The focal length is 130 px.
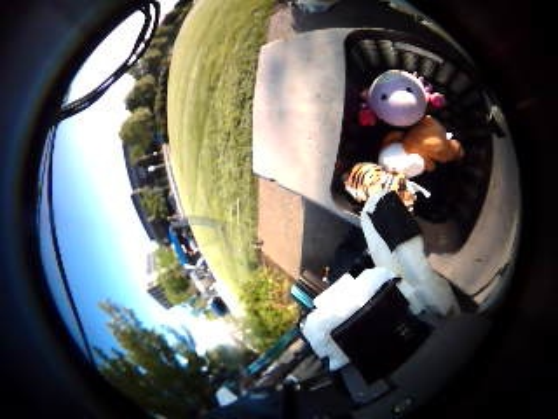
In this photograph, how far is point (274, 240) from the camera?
174.8cm

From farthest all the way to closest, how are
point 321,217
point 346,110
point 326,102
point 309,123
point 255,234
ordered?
point 255,234
point 321,217
point 309,123
point 326,102
point 346,110

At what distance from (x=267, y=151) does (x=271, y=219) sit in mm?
1174

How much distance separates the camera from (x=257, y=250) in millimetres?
2250

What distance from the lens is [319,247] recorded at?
4.012 ft

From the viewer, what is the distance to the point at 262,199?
1.598 m

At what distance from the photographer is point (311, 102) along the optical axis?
1.042 ft

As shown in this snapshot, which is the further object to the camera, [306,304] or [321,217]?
[321,217]

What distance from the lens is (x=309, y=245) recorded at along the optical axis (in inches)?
51.75

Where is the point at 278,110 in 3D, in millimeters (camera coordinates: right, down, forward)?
(1, -336, 403)

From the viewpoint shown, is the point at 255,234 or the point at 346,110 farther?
the point at 255,234

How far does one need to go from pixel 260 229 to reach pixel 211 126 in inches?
75.25

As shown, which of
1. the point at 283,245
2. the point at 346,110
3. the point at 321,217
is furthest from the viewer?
the point at 283,245

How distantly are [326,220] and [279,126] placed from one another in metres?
0.860

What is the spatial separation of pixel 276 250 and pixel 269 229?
33.6cm

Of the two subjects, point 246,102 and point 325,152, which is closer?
point 325,152

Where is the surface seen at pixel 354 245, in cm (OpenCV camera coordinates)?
(38.2, 19.5, 58.5)

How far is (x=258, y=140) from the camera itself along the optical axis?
1.724 ft

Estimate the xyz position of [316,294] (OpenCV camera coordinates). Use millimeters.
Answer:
(113, 260, 336)

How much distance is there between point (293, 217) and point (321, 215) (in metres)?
0.327

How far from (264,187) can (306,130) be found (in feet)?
3.761

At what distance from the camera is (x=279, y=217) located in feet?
4.893

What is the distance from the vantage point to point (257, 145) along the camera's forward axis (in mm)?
544
